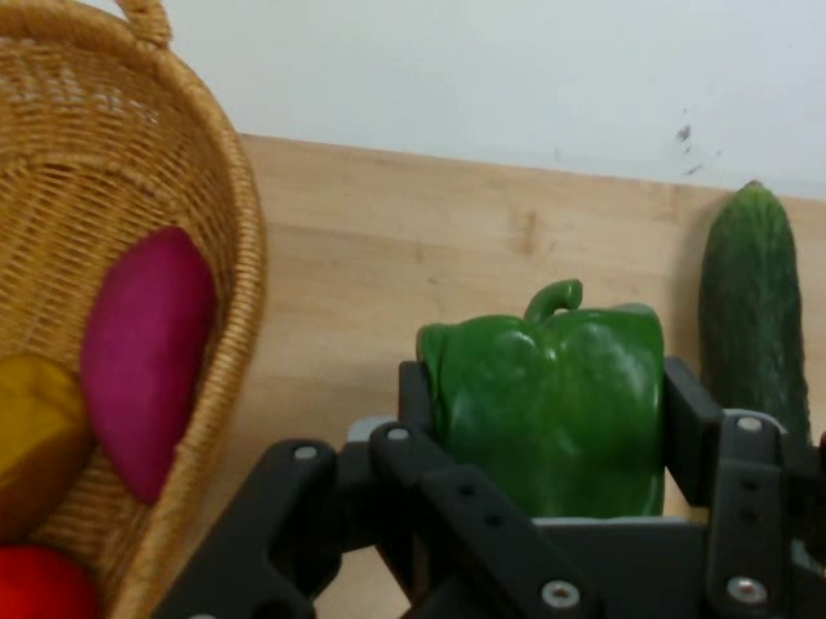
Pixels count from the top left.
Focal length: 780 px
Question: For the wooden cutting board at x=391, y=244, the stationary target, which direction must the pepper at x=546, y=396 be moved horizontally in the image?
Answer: left

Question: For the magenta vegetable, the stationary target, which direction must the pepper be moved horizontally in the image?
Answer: left

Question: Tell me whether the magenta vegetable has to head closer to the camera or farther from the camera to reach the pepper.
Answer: closer

